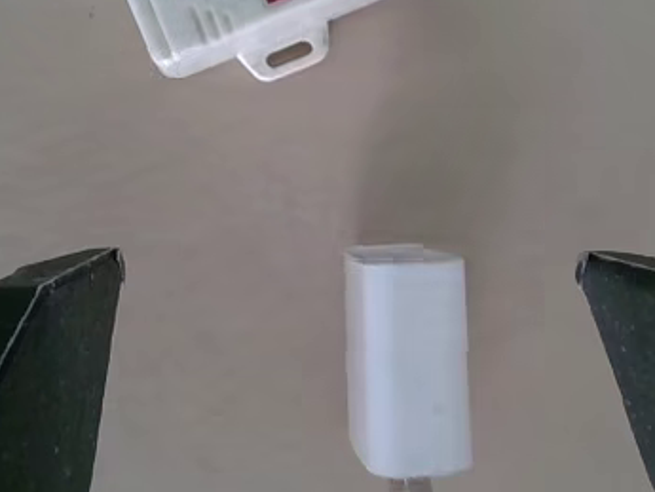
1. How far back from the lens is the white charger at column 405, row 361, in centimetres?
About 16.7 cm
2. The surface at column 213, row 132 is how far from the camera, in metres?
About 0.194 m
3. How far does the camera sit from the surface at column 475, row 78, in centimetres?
About 20.2 cm
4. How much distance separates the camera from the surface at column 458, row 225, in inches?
About 8.1 in
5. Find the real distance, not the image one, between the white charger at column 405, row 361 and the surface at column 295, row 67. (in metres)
About 0.078 m
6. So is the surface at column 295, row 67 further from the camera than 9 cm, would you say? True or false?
True
